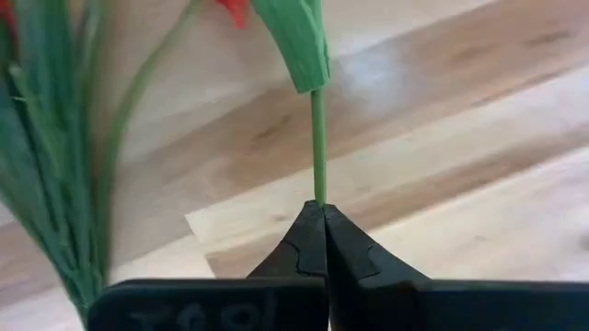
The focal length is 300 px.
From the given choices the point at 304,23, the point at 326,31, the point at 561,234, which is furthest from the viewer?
the point at 561,234

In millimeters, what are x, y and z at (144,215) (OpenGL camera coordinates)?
(-69, -22, -135)

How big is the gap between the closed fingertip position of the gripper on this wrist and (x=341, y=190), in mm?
39

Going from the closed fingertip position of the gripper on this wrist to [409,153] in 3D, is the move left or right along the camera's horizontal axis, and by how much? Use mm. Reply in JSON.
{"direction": "right", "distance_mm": 45}

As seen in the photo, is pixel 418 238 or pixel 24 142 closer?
pixel 24 142

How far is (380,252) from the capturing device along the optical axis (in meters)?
0.070

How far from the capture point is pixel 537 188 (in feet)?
0.532

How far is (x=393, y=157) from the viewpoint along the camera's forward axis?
14.5 centimetres

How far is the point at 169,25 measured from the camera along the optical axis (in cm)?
11.6

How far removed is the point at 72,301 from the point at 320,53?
15.1cm

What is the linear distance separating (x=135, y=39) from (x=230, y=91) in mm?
41

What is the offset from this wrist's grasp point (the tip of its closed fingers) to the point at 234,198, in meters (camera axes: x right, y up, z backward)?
(-0.039, 0.005, -0.030)

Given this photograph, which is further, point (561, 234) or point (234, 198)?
point (561, 234)

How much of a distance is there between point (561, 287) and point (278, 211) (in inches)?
4.59

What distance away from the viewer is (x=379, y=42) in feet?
0.425

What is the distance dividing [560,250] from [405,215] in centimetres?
10.7

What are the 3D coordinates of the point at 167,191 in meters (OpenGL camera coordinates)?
(-0.058, -0.011, -0.134)

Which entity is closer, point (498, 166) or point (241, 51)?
point (241, 51)

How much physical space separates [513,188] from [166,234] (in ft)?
0.593

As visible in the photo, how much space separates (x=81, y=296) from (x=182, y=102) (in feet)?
0.324

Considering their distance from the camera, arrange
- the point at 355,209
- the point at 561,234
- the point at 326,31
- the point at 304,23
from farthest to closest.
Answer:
the point at 561,234 → the point at 355,209 → the point at 326,31 → the point at 304,23

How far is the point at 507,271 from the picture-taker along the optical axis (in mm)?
176

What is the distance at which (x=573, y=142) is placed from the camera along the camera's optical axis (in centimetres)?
15.7

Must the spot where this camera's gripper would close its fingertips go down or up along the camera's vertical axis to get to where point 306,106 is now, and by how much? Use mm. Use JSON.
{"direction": "up", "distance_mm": 46}

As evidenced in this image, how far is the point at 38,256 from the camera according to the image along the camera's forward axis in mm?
130

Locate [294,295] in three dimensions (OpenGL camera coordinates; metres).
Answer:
(0.000, -0.015, -0.034)

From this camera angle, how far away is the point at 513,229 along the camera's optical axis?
0.549 ft
